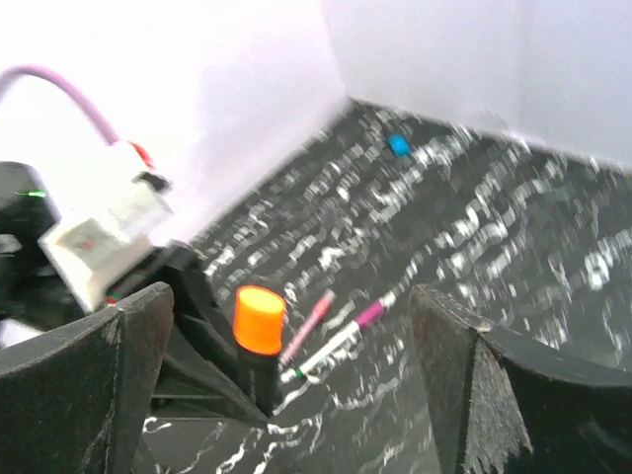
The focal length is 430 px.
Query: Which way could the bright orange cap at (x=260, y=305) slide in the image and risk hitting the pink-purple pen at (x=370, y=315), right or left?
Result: Right.
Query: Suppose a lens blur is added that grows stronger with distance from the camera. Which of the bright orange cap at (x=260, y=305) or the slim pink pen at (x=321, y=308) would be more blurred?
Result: The slim pink pen.
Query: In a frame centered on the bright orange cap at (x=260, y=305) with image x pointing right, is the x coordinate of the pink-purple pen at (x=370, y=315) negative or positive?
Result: Positive.
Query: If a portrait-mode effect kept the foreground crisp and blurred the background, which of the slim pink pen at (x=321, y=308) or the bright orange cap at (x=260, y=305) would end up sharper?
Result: The bright orange cap.
